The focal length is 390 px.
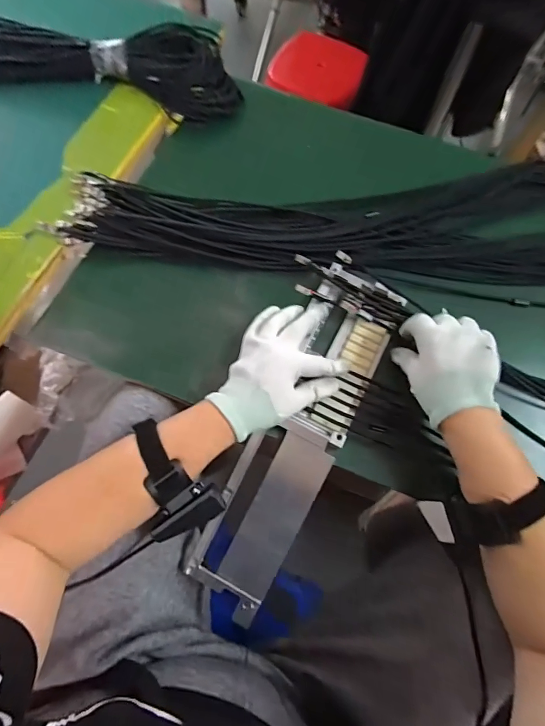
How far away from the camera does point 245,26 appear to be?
1730 mm

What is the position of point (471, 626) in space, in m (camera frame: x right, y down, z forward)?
(0.185, 0.245, 0.365)

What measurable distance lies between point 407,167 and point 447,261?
17.4 centimetres

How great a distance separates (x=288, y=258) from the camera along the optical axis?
0.484m

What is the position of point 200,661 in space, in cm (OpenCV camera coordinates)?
(-7.5, 31.3, 41.2)

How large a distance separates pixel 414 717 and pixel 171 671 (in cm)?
23.8

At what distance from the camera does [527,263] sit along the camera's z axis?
19.79 inches

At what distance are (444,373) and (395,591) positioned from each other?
10.18 inches

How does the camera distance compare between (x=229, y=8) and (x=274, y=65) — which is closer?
(x=274, y=65)

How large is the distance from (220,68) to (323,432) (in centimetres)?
52.7

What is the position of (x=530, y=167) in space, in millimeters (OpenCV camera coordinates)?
(355, -269, 541)

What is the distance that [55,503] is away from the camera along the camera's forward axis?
32.7 centimetres

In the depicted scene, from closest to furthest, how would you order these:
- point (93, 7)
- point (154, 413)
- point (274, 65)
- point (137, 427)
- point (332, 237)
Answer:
1. point (137, 427)
2. point (154, 413)
3. point (332, 237)
4. point (93, 7)
5. point (274, 65)

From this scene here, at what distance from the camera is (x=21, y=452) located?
2.371ft

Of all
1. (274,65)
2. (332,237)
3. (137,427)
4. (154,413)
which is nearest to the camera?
(137,427)

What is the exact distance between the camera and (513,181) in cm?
52.6

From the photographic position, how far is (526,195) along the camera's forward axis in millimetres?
522

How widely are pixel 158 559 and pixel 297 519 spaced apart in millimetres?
153

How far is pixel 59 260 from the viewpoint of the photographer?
470 mm

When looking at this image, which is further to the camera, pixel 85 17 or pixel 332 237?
pixel 85 17

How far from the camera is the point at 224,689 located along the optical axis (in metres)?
0.373

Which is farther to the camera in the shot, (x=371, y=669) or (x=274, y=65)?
(x=274, y=65)

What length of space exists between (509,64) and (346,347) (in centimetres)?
74.8
